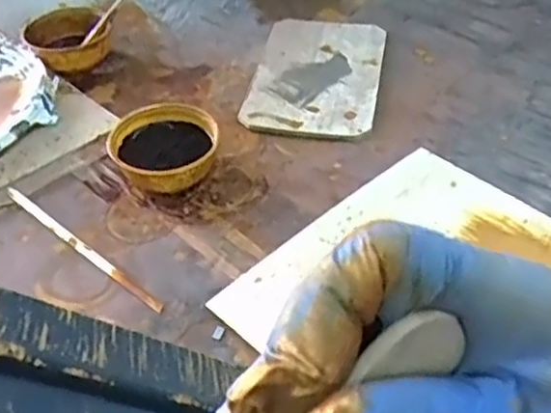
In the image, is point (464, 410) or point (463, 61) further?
point (463, 61)

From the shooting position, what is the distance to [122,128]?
0.725 m

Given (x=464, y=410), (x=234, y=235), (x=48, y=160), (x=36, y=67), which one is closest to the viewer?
(x=464, y=410)

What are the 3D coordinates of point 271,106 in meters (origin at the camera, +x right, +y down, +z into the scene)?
(-0.005, -0.119, 0.804)

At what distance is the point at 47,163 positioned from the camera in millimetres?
748

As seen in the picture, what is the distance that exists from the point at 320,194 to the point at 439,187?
12.4 centimetres

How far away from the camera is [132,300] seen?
1.999 ft

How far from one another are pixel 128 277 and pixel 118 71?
1.185 ft

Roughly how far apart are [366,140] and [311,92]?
10.4 cm

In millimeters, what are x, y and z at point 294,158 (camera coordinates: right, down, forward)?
(22, -53, 748)

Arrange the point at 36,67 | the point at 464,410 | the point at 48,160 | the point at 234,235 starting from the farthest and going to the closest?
the point at 36,67, the point at 48,160, the point at 234,235, the point at 464,410

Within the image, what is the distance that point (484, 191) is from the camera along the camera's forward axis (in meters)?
0.691

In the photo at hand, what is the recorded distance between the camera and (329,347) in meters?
0.136

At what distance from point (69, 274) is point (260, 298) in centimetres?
18.1

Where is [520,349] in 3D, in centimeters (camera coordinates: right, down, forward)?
(5.1, 3.0, 14.0)

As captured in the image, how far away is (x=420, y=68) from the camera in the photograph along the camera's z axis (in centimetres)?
86.3

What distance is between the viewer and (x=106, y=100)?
2.746 ft

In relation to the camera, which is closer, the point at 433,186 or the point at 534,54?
the point at 433,186

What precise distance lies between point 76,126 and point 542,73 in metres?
0.577

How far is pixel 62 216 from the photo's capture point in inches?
26.96

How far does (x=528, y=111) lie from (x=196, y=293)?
0.458 meters

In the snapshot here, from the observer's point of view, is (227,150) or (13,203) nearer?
(13,203)
